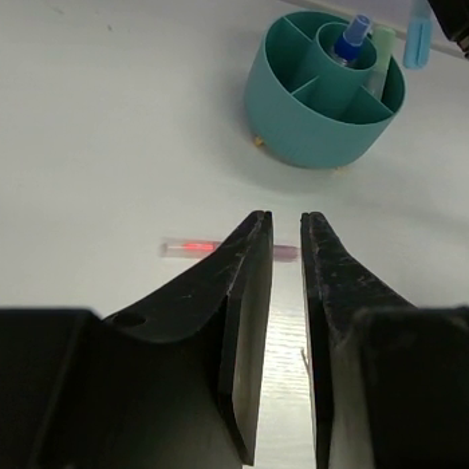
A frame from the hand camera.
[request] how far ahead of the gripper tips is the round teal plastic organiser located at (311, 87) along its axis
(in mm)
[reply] 283 millimeters
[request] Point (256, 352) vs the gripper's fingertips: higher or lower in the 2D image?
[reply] lower
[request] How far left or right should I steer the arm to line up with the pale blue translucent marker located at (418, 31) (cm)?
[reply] 11.1 centimeters right
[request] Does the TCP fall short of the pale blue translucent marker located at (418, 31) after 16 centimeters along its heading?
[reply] yep
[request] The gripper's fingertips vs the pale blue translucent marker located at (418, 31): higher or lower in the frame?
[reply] lower
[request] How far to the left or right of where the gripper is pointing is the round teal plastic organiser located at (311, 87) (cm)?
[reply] 1.3 centimeters right
